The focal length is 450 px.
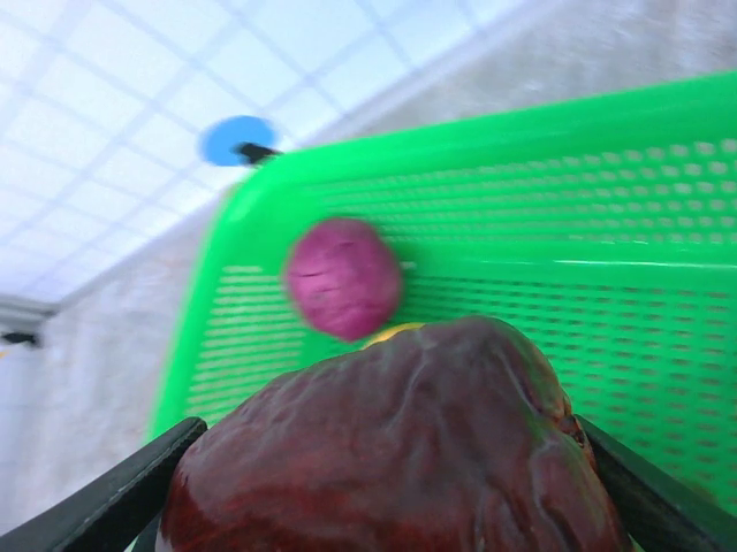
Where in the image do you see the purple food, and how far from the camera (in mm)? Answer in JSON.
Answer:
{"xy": [342, 278], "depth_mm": 261}

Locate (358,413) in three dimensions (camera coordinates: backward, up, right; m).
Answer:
(-0.073, -0.022, -0.002)

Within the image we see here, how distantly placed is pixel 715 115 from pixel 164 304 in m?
0.511

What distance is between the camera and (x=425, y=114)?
1.193 ft

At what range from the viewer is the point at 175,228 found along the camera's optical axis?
0.565 meters

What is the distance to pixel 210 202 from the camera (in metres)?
0.533

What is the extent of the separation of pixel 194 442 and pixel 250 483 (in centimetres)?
2.5

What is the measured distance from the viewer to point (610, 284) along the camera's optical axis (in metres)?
0.227

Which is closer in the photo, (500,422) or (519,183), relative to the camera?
(500,422)

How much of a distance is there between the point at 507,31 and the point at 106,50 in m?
0.312

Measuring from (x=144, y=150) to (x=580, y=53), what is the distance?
0.403 m

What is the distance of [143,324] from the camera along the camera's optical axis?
525 millimetres

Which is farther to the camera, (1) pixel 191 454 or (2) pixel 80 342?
(2) pixel 80 342

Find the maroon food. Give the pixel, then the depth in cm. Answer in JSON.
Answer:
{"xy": [392, 483], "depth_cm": 6.3}

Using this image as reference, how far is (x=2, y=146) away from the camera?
1.415ft

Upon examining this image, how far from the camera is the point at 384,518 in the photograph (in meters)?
0.060

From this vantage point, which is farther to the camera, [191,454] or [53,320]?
[53,320]

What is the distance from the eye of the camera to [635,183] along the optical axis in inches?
7.01

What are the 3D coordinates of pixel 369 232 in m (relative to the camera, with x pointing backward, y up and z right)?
(-0.274, 0.027, -0.002)
